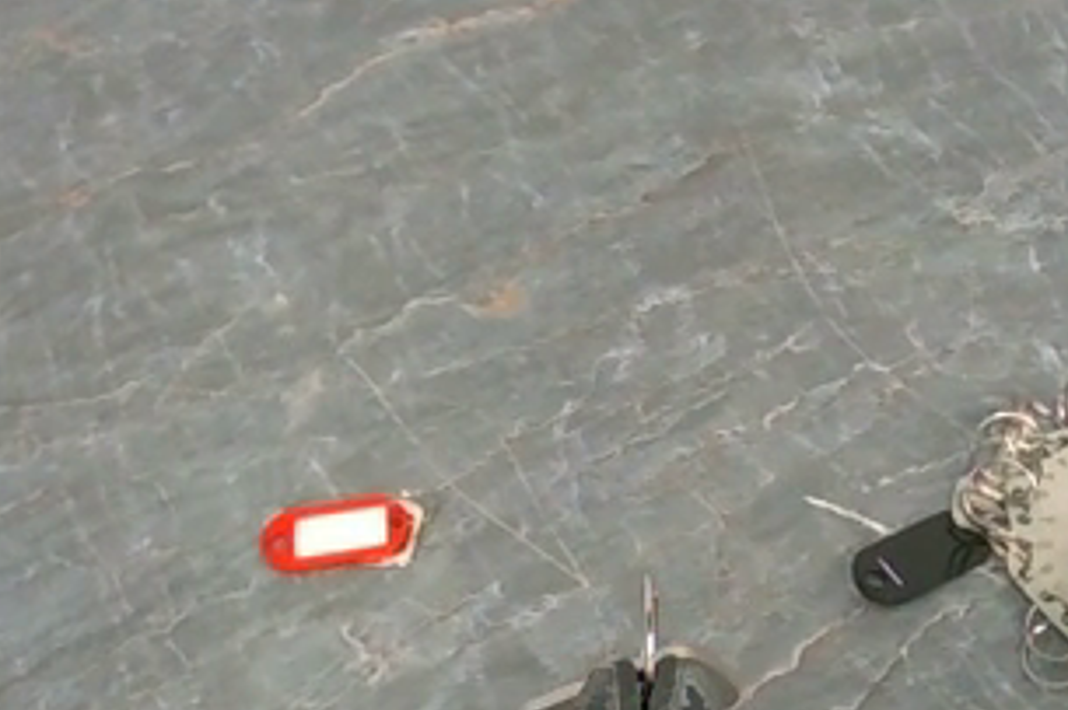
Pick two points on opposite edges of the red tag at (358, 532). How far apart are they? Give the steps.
Actual span: about 5.2 cm
Endpoints: (260, 540), (417, 528)
Span in the image = sqrt((417 - 260)^2 + (540 - 528)^2) = 157 px
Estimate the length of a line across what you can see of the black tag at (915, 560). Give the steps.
Actual span: about 4.1 cm
Endpoints: (857, 589), (970, 533)
Span in the image = sqrt((970 - 857)^2 + (589 - 533)^2) = 126 px
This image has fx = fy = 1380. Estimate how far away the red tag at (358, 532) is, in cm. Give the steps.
Depth = focal length * actual span / span in the image = 1380 * 5.2 / 157 = 45.7 cm
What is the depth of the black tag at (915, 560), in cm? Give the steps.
Depth = focal length * actual span / span in the image = 1380 * 4.1 / 126 = 44.9 cm
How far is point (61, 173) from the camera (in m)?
0.54
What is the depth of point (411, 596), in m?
0.43
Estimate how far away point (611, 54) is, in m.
0.55
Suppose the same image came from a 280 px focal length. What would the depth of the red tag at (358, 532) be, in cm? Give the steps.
Depth = focal length * actual span / span in the image = 280 * 5.2 / 157 = 9.3 cm
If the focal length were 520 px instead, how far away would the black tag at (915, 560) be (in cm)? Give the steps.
Depth = focal length * actual span / span in the image = 520 * 4.1 / 126 = 16.9 cm
